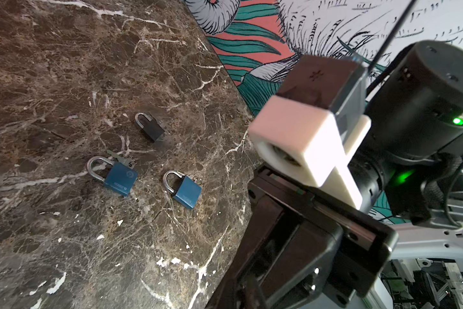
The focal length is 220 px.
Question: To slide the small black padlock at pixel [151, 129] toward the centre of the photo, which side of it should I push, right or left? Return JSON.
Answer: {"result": "left"}

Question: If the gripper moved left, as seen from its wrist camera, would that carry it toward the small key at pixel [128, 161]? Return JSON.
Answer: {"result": "yes"}

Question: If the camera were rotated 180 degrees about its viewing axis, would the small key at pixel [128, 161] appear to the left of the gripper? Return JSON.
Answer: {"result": "no"}

